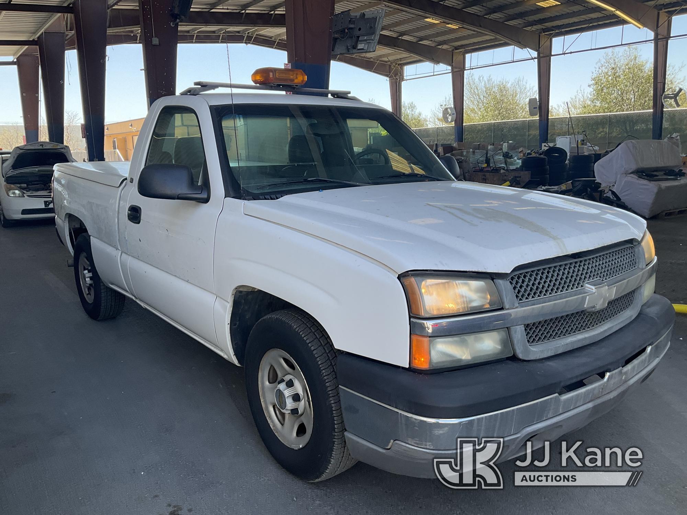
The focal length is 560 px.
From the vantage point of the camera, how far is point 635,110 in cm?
3500

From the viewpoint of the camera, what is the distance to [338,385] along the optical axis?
2.27 meters

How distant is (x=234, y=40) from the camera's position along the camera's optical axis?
2684 centimetres

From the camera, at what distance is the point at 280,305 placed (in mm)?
2865

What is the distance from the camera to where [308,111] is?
3566 mm

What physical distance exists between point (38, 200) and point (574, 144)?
1752 cm

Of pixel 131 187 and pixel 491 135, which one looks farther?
pixel 491 135

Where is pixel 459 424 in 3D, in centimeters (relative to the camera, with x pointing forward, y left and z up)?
(195, -41, -58)

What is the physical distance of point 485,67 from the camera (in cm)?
3081

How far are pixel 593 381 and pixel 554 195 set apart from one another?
4.60ft

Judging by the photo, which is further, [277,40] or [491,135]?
[491,135]

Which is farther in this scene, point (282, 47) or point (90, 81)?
point (282, 47)

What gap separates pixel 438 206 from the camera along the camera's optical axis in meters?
2.70

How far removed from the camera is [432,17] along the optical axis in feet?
75.0

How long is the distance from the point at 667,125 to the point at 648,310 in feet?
84.9

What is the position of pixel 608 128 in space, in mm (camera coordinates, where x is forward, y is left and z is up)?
(26516, -12653, 6150)

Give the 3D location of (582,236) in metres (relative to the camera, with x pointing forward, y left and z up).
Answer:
(2.38, -1.02, 0.09)

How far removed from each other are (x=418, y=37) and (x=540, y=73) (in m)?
6.56

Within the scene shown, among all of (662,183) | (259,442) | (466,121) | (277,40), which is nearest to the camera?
(259,442)

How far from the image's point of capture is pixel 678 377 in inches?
149

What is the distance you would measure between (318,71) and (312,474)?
9.98m

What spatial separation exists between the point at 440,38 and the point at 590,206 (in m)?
28.4

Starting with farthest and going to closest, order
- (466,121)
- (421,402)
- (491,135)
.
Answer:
(466,121)
(491,135)
(421,402)
